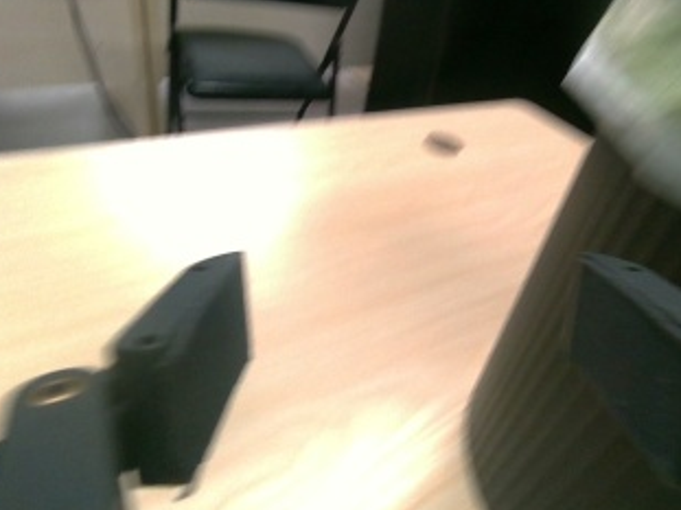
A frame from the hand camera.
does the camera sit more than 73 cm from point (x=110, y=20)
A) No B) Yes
B)
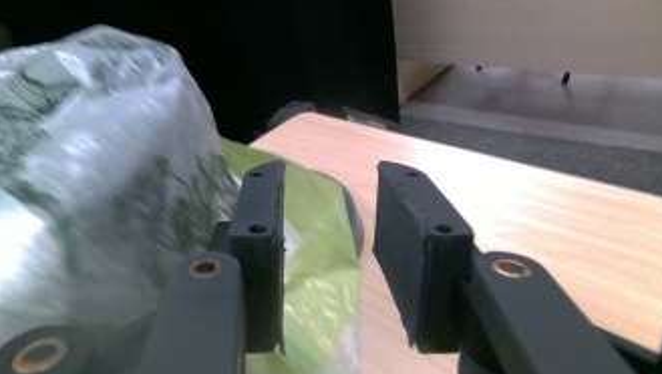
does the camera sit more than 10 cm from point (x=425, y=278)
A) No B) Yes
A)
